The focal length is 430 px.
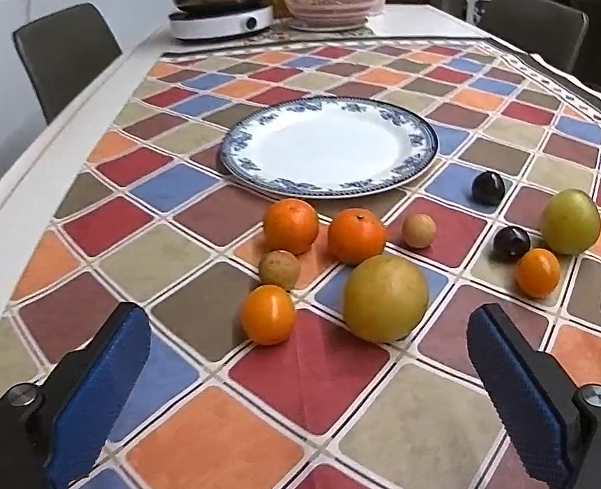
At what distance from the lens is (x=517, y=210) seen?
1.095ft

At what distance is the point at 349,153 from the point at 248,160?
101mm

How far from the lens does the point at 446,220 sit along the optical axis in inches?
12.97

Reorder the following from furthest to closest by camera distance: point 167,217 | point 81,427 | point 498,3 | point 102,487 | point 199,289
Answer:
1. point 498,3
2. point 167,217
3. point 199,289
4. point 102,487
5. point 81,427

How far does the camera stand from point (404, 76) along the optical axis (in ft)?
2.004

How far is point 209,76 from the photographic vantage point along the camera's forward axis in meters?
0.660

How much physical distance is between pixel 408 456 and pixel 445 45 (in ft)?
2.637

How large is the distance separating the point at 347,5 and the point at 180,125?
532 millimetres

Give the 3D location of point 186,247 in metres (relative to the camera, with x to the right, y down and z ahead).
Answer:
(-0.087, 0.003, 0.323)

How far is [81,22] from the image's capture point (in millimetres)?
883

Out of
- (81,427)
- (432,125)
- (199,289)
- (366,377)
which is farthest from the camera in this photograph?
(432,125)

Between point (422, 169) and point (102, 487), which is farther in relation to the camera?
point (422, 169)

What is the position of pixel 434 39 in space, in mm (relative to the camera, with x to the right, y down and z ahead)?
(291, -435, 815)

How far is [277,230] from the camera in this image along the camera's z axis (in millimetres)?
292

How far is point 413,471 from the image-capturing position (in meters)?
0.183

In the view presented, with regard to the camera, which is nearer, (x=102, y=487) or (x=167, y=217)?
(x=102, y=487)

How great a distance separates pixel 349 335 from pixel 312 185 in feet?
0.503

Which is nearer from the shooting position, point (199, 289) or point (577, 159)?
point (199, 289)

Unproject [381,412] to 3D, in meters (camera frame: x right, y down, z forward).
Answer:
(0.041, 0.089, 0.211)

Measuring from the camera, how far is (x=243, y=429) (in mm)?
207

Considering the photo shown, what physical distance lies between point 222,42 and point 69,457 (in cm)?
92.7

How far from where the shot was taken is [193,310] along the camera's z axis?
273mm

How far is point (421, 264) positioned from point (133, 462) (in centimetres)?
22.4
